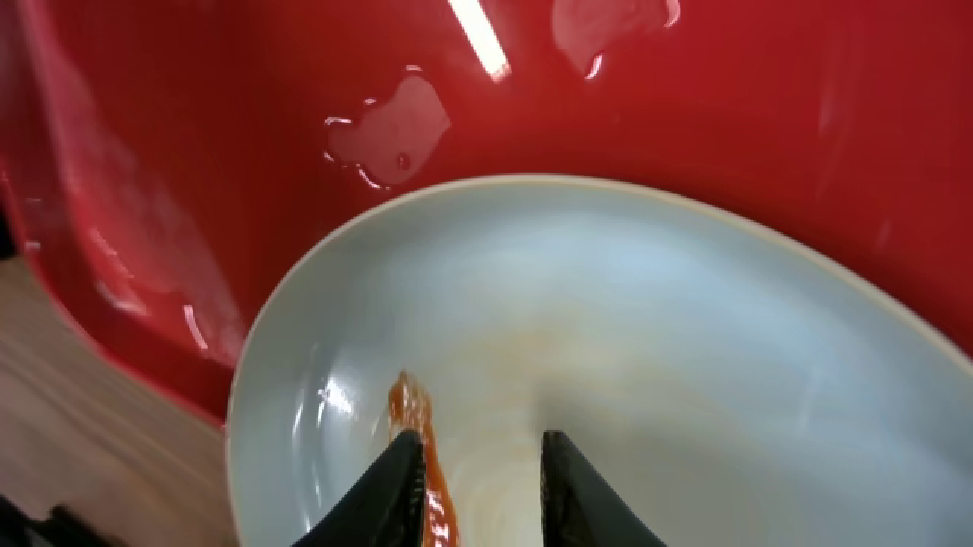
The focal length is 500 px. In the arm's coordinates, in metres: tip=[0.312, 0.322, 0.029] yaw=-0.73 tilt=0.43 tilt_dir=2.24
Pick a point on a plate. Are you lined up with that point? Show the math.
Plate: pixel (596, 310)
Going straight down, the gripper lands at: (534, 373)
Offset right in the image ≈ 0.014 m
Offset up in the image ≈ 0.019 m
Image right, in the arm's axes = (cos(yaw), sin(yaw)) = (cos(-0.73), sin(-0.73)) = (0.745, -0.667)
Image up, in the arm's axes = (-sin(yaw), cos(yaw)) = (0.667, 0.745)
Move = offset right · image right + offset up · image up = 0.014 · (0.745, -0.667) + 0.019 · (0.667, 0.745) = (0.023, 0.005) m
New position = tip + move = (0.312, 0.322) + (0.023, 0.005) = (0.335, 0.327) m
Length of the move = √(0.023² + 0.005²) = 0.024 m
Lined up (within 0.02 m)? 0.024 ≥ 0.02, so no
